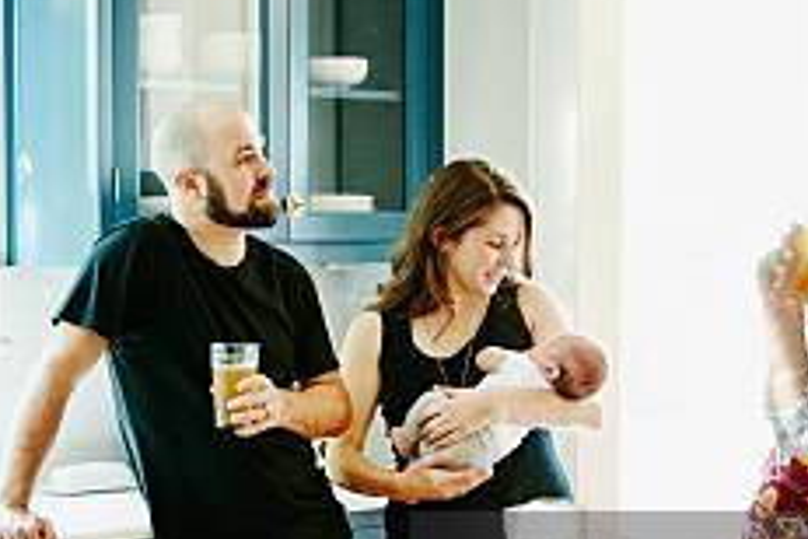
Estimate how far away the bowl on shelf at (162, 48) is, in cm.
474.2
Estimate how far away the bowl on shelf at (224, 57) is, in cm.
485.9
